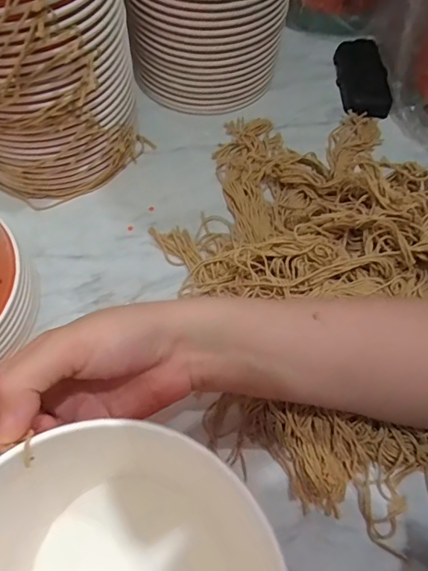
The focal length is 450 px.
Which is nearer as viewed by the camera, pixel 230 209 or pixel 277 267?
pixel 277 267

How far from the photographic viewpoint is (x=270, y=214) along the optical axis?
0.43 m

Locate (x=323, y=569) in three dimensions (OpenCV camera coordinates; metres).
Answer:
(0.075, 0.195, 0.311)

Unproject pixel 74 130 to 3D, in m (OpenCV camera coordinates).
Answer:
(-0.115, -0.129, 0.377)

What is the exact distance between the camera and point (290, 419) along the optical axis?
0.34m

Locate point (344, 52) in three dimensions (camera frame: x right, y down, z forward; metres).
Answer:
(0.152, -0.271, 0.529)

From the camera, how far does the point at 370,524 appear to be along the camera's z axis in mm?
326

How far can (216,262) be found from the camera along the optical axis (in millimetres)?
406

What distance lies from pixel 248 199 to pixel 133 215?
0.367 feet

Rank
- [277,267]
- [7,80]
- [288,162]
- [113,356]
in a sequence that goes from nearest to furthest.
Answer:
[113,356] < [7,80] < [277,267] < [288,162]

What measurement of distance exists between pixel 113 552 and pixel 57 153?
0.31 m

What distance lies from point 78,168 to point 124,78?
0.09 m

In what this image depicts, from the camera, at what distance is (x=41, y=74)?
327 mm

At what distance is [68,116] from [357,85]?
1.075ft

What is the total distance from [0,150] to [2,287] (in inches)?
5.53

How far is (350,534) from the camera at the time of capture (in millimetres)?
323

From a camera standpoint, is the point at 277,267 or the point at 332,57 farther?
the point at 332,57

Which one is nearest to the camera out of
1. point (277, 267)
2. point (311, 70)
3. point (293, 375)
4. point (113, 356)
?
point (113, 356)

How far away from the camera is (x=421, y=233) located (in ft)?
1.19

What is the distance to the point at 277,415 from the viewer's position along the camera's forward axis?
341mm

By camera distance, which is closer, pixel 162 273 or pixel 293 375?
pixel 293 375

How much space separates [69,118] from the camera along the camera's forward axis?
36.7cm

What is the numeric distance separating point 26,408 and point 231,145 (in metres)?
0.34
